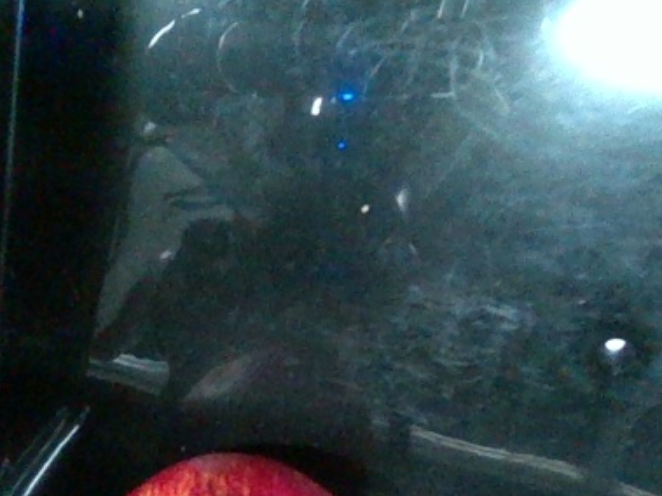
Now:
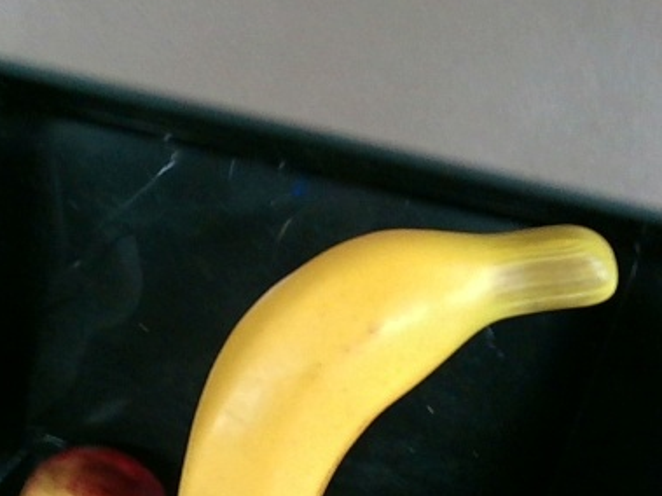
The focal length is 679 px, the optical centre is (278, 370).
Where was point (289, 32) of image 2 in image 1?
out of view
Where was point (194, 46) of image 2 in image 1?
out of view
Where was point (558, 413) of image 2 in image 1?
out of view
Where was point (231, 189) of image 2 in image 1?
out of view
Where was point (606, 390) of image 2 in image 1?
out of view
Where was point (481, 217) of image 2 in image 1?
out of view
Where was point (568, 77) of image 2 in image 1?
out of view
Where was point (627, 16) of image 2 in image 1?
out of view
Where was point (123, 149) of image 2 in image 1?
out of view
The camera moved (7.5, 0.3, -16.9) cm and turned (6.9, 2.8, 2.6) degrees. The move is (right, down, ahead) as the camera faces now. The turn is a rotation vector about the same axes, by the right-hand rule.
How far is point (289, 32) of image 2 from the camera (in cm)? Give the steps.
Same point in image 1: out of view, so can't triangulate
Depth by eye ≈ 28.6 cm
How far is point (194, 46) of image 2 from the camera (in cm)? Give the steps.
Same point in image 1: out of view, so can't triangulate
Depth by eye ≈ 29.0 cm
